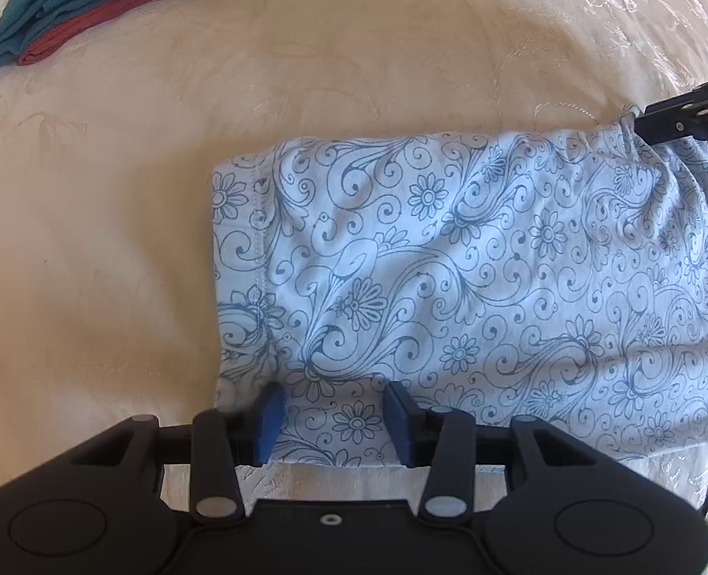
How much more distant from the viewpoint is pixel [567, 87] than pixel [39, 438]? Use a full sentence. The depth of pixel [567, 87] exceeds that of pixel [39, 438] by 43 millimetres.
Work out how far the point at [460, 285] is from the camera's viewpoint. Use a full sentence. From where the picture was taken, the point at [460, 285] is about 146 millimetres away.
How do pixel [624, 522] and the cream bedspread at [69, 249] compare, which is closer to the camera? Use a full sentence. Depth-wise, of pixel [624, 522] and the cream bedspread at [69, 249], the nearer is pixel [624, 522].
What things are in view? A patterned cloth, some teal and red fabric, a cream cover underneath, a black gripper at the bottom edge and part of another black gripper-like device at the right.
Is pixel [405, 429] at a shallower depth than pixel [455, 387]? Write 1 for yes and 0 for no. 1
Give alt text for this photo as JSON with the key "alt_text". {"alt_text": "A black robot gripper over a pale blue floral-patterned cloth lying on a cream surface"}
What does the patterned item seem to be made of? It seems to be made of a soft, thin woven or knit fabric, perhaps cotton.
